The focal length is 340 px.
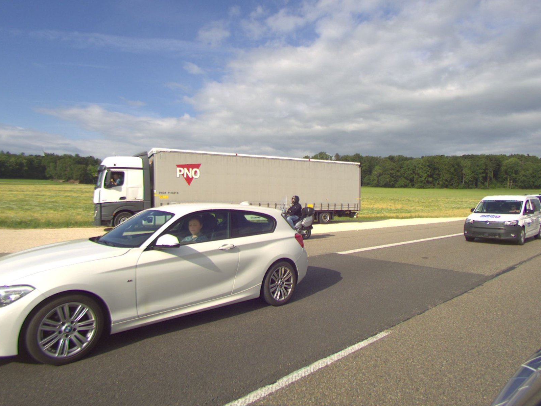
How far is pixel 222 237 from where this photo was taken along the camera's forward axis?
4316 millimetres

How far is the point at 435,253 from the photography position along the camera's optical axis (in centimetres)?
956

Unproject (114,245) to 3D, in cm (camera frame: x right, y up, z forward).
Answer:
(-170, -44, 361)

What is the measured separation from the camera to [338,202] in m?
22.3

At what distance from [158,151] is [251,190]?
217 inches

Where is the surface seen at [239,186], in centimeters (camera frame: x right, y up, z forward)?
(-177, 92, 1909)

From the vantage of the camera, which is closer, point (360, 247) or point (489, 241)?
point (360, 247)

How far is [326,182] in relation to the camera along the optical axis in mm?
21858

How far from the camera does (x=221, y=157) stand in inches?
733

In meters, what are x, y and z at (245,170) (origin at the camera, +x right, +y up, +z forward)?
(-1.44, 1.84, 19.28)

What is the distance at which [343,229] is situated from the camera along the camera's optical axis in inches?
692

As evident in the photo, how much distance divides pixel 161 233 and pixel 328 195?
18886 millimetres

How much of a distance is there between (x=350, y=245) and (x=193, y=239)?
8.08m

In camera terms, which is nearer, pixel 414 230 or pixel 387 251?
pixel 387 251

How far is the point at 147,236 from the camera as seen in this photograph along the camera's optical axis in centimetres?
393

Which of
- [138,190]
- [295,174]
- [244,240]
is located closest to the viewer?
[244,240]

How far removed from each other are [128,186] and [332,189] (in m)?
12.4

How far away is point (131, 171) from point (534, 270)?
15.9 metres

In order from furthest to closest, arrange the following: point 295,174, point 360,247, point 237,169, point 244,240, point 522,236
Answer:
point 295,174, point 237,169, point 522,236, point 360,247, point 244,240

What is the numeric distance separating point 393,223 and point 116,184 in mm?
17156

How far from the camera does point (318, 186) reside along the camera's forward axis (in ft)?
70.8

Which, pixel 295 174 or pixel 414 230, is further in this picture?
pixel 295 174

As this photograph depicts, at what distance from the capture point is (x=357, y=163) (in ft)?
75.5
